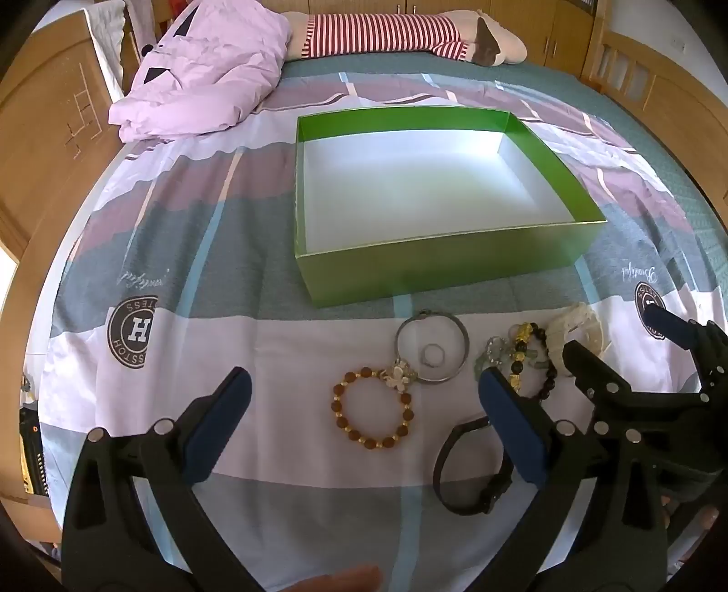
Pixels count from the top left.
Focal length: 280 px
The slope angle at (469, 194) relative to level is 0°.
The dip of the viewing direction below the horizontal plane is 62°.
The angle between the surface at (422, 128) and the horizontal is 88°.
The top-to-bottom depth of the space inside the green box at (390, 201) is 7.0cm.
